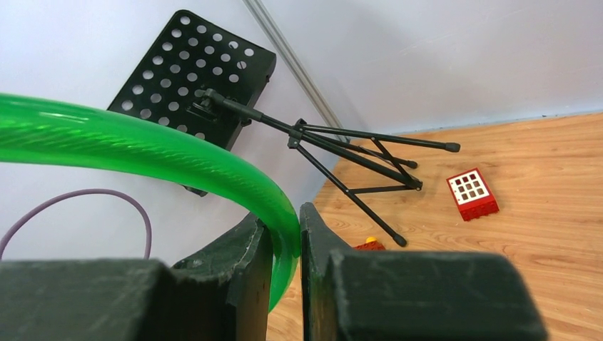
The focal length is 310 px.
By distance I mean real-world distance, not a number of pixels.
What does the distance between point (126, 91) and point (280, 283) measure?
688mm

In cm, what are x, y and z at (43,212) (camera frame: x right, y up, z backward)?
(-48.5, -8.0, -56.6)

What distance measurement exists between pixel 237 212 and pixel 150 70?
0.40 m

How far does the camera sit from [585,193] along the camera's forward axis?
0.50 m

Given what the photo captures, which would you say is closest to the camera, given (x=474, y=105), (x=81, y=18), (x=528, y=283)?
(x=528, y=283)

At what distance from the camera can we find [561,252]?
461 mm

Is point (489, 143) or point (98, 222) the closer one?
point (98, 222)

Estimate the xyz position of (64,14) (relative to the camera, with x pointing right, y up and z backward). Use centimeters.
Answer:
(-47.0, 30.9, -59.6)

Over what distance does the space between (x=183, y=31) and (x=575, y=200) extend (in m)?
0.86

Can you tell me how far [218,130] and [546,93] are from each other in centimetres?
70.0

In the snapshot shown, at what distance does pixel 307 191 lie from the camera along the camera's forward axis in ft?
3.20

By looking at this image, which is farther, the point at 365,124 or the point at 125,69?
the point at 365,124

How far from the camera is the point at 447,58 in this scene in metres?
0.69

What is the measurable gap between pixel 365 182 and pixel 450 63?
355mm

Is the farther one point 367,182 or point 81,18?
point 367,182

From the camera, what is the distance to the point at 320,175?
1.01 metres

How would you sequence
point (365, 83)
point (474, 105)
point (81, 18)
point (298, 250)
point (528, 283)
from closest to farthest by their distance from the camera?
1. point (298, 250)
2. point (528, 283)
3. point (81, 18)
4. point (474, 105)
5. point (365, 83)

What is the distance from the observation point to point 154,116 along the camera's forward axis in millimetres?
660

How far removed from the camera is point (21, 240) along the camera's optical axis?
54.7 cm

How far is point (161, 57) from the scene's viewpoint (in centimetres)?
69.7

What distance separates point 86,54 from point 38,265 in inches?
29.90

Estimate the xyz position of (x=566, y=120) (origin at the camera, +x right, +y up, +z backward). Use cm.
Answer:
(53.5, 10.0, -61.6)

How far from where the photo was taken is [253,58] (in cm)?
75.3
